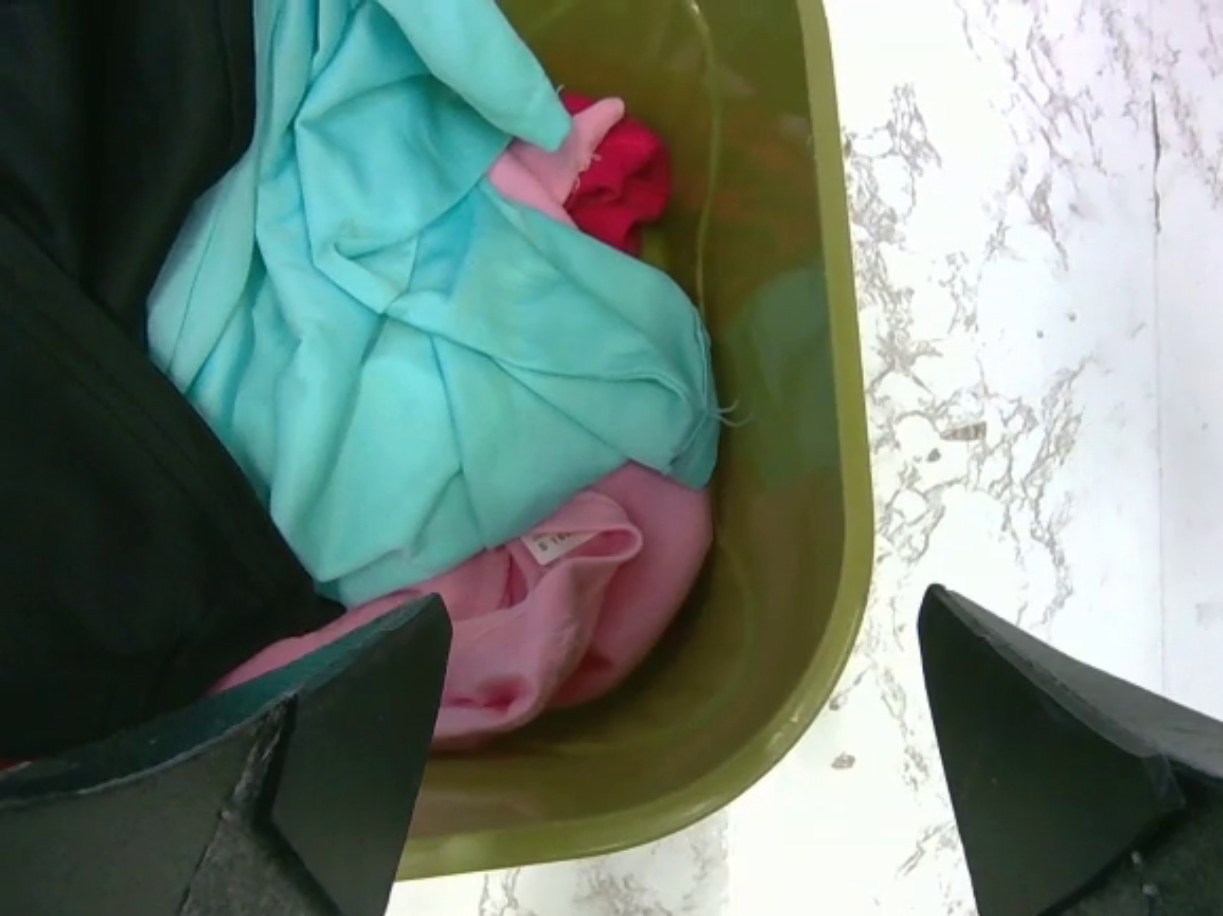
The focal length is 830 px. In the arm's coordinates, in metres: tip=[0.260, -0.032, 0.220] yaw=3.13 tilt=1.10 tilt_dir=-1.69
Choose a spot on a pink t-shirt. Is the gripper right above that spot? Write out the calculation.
Pink t-shirt: at (582, 612)
Where the gripper would land: (597, 650)
Error right in the picture: about -0.007 m
Error up in the picture: about 0.011 m
Picture right, in the arm's axes = (cos(yaw), sin(yaw)) = (cos(3.13), sin(3.13)) = (-1.000, 0.012)
Picture up, in the arm's axes = (-sin(yaw), cos(yaw)) = (-0.012, -1.000)
Move = error right * picture right + error up * picture up = -0.007 * (-1.000, 0.012) + 0.011 * (-0.012, -1.000) = (0.007, -0.011) m
Goal = tip + move = (0.260, -0.032) + (0.007, -0.011) = (0.267, -0.043) m
Length of the move = sqrt(0.007^2 + (-0.011)^2) = 0.013 m
Lined up (within 0.02 m)? 0.013 < 0.02, so yes
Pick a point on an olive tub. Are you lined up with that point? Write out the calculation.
Olive tub: at (822, 551)
Where the gripper would land: (597, 650)
Error right in the picture: about 0.050 m
Error up in the picture: about 0.023 m
Picture right, in the arm's axes = (cos(yaw), sin(yaw)) = (cos(3.13), sin(3.13)) = (-1.000, 0.012)
Picture up, in the arm's axes = (-sin(yaw), cos(yaw)) = (-0.012, -1.000)
Move = error right * picture right + error up * picture up = 0.050 * (-1.000, 0.012) + 0.023 * (-0.012, -1.000) = (-0.050, -0.022) m
Goal = tip + move = (0.260, -0.032) + (-0.050, -0.022) = (0.210, -0.054) m
Length of the move = sqrt((-0.050)^2 + (-0.022)^2) = 0.055 m
Lined up (within 0.02 m)? 0.055 >= 0.02, so no
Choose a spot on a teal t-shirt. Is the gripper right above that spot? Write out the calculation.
Teal t-shirt: at (426, 358)
Where the gripper would land: (597, 650)
Error right in the picture: about -0.059 m
Error up in the picture: about 0.089 m
Picture right, in the arm's axes = (cos(yaw), sin(yaw)) = (cos(3.13), sin(3.13)) = (-1.000, 0.012)
Picture up, in the arm's axes = (-sin(yaw), cos(yaw)) = (-0.012, -1.000)
Move = error right * picture right + error up * picture up = -0.059 * (-1.000, 0.012) + 0.089 * (-0.012, -1.000) = (0.058, -0.090) m
Goal = tip + move = (0.260, -0.032) + (0.058, -0.090) = (0.318, -0.122) m
Length of the move = sqrt(0.058^2 + (-0.090)^2) = 0.107 m
Lined up (within 0.02 m)? 0.107 >= 0.02, so no
